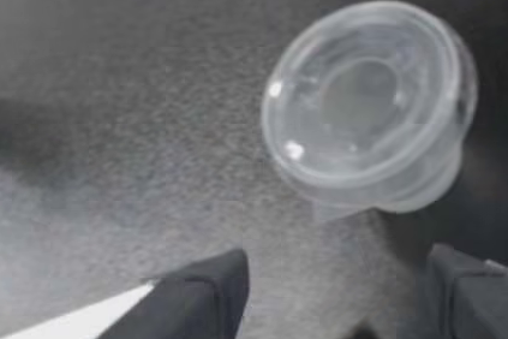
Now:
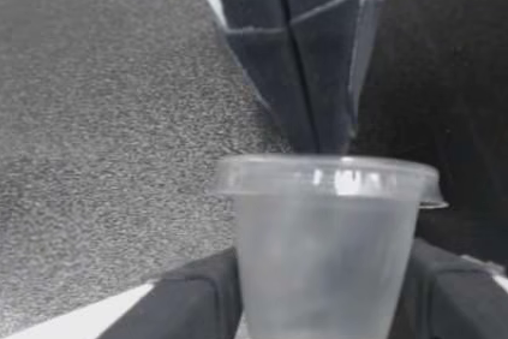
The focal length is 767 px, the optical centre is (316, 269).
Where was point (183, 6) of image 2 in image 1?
out of view
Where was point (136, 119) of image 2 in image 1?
[211, 54]
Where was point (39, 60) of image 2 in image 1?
[125, 10]
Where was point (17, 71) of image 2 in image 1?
[106, 21]
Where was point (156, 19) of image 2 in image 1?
out of view
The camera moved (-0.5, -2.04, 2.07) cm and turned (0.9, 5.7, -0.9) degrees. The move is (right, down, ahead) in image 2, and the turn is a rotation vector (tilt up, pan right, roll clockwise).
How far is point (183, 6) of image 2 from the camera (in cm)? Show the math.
Match in image 1: out of view, so can't triangulate
Estimated depth ≈ 20.4 cm
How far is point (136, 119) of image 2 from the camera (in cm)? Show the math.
Match in image 1: (211, 54)
Lens distortion: small
Without the rotation = (211, 54) rotated by (-0.9, -5.7, 0.9) degrees = (136, 61)
Shift in y = 61 - 119 = -58 px
Pixels from centre = 61 - 269 = -208 px
Depth = (focal length · move down - pixels from centre · move ahead) / shift = (767 · (-2.04) - (-208) · 2.07) / (-58) = (-1564.68 - (-430.56)) / (-58) = -1134.12 / (-58) = 19.6 cm
